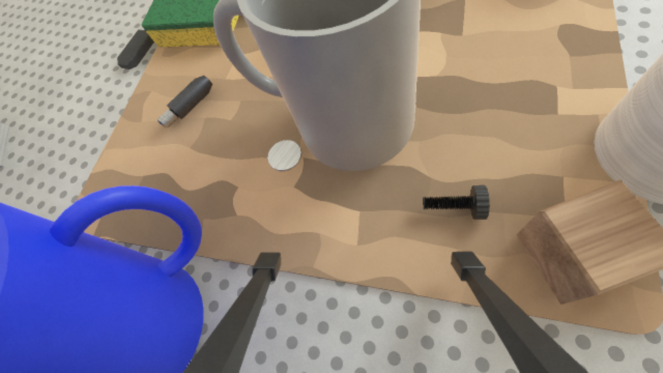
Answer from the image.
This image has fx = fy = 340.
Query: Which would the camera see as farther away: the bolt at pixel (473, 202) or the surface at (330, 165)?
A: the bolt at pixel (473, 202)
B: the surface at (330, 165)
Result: B
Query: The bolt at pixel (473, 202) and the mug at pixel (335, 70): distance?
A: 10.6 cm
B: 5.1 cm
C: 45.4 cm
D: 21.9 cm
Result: A
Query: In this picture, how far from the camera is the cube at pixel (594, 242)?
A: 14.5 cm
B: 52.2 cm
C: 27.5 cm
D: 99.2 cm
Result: A
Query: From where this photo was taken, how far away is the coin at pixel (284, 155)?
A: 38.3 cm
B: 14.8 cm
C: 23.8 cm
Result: C
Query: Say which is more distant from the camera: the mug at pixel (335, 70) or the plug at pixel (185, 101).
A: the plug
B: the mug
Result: A
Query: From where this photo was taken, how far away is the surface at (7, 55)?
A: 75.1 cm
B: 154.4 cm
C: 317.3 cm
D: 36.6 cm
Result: D
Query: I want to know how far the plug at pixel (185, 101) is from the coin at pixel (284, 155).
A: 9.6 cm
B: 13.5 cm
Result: A
